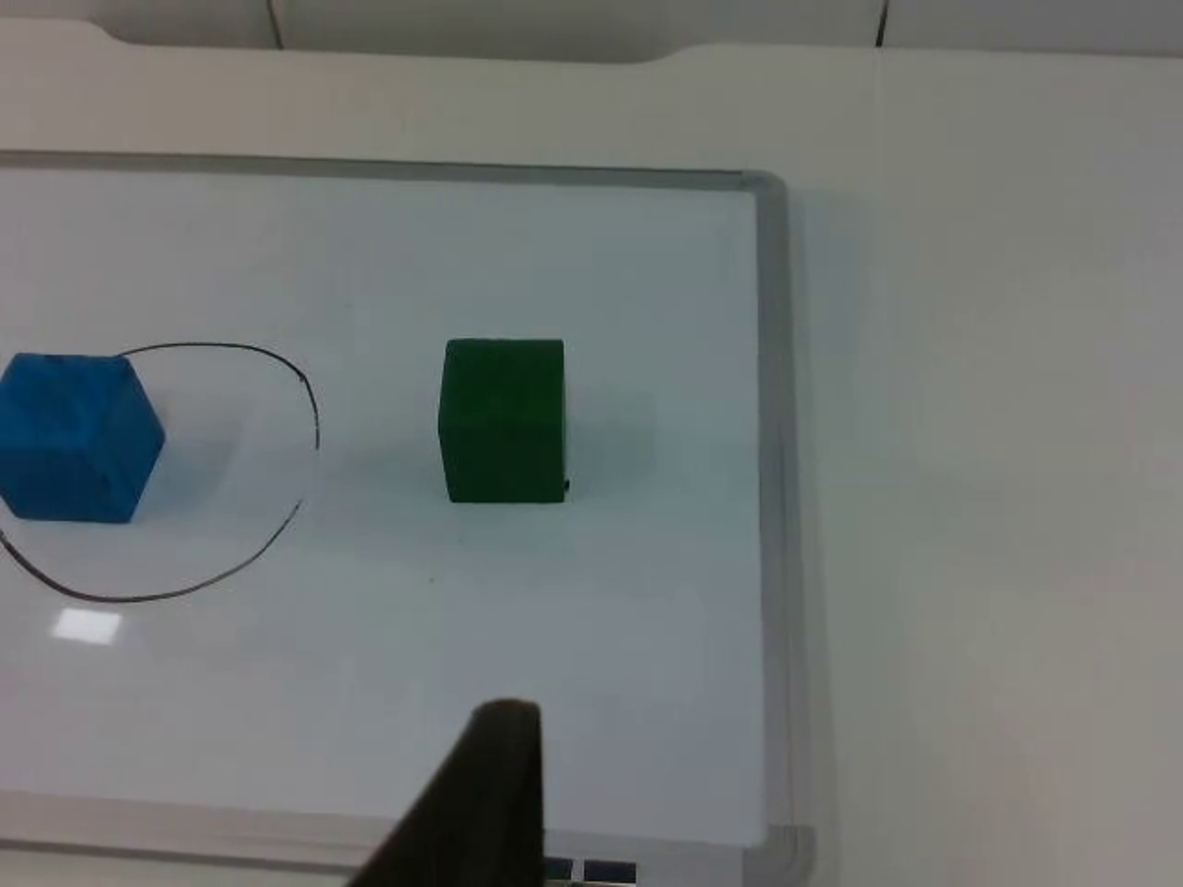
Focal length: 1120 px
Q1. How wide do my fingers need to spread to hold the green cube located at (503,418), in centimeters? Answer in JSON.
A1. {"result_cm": 4.8}

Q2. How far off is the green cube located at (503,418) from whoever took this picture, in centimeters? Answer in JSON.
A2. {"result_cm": 43.2}

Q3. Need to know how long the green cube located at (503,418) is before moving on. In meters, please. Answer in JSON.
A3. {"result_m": 0.068}

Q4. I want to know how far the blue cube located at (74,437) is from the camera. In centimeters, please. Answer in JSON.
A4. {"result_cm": 43.3}

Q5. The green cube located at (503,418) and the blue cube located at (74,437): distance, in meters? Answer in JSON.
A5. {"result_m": 0.163}

